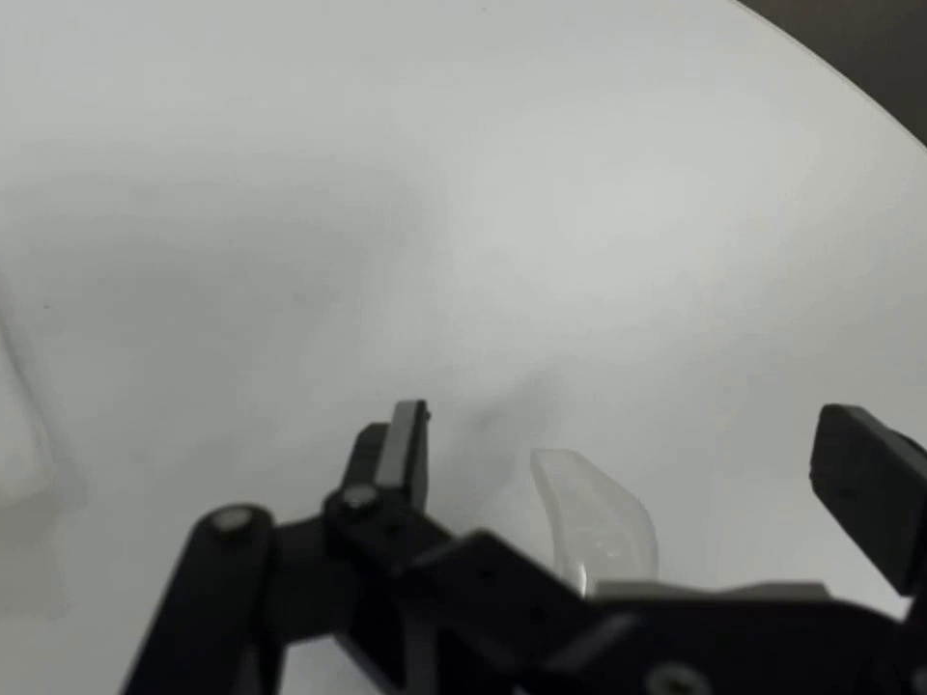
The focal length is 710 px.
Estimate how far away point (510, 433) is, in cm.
27.2
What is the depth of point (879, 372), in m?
0.293
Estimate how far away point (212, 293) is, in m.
0.258
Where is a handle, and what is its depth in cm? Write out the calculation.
Pixel: (607, 530)
Endpoints: (550, 528), (642, 504)
Apparent span = √((642 − 550)² + (528 − 504)²) = 95 px
Physical span ≈ 3.8 cm
Depth = focal length × physical span ÷ apparent span = 710 × 3.8 ÷ 95 = 28.4 cm
